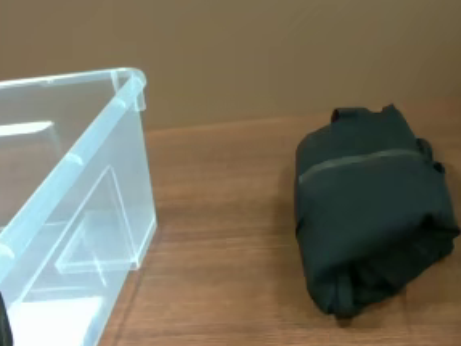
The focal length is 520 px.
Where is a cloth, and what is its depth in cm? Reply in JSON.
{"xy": [376, 224], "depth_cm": 31.9}
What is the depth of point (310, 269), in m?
0.32
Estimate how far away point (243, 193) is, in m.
0.49
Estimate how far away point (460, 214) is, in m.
0.41
